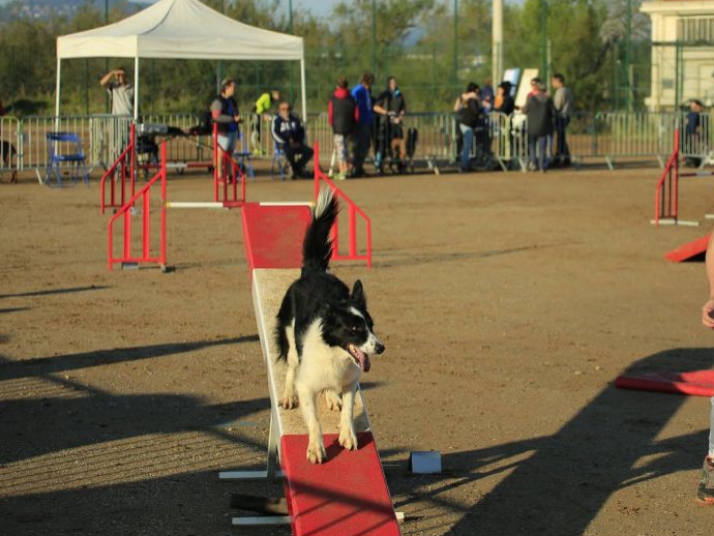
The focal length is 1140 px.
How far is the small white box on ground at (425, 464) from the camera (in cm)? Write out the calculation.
Edge pixels: (408, 462), (442, 462)
True size ~ 17.9 cm
Apparent size = 442 - 408 = 34 px
Distance = focal length * true size / apparent size = 1140 * 17.9 / 34 = 600.2 cm
